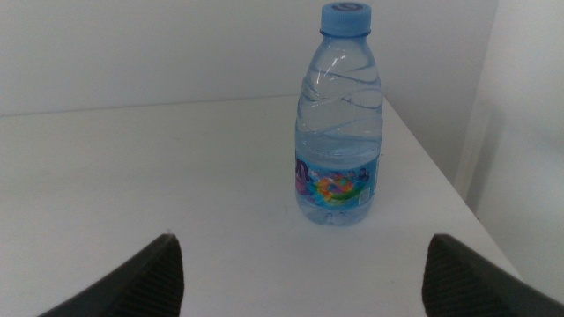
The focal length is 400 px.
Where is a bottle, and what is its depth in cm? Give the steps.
Location: (339, 104)
Opposite edges: (297, 114), (381, 114)
Size in pixels = 381 - 297 = 84 px
Real size ≈ 5.9 cm
Depth = focal length × real size / size in pixels = 400 × 5.9 / 84 = 28.1 cm
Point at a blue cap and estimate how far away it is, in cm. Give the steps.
Location: (345, 16)
Opposite edges: (322, 19), (370, 19)
Size in pixels = 370 - 322 = 48 px
Real size ≈ 2.8 cm
Depth = focal length × real size / size in pixels = 400 × 2.8 / 48 = 23.3 cm
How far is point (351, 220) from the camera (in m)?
0.317
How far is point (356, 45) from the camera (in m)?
0.244
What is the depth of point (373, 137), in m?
0.284
